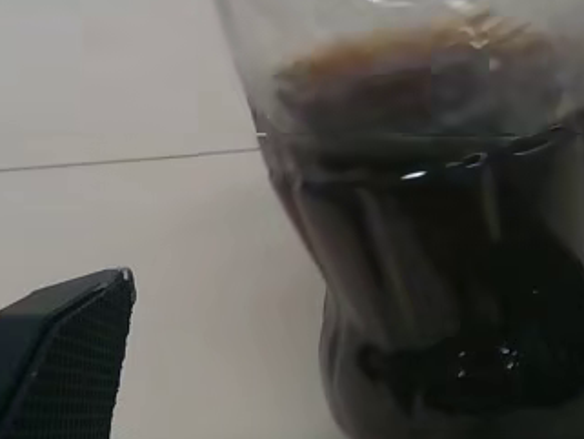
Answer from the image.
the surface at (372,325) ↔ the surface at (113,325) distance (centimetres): 4
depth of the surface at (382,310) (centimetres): 11
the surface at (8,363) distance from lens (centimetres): 7
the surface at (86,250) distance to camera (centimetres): 23
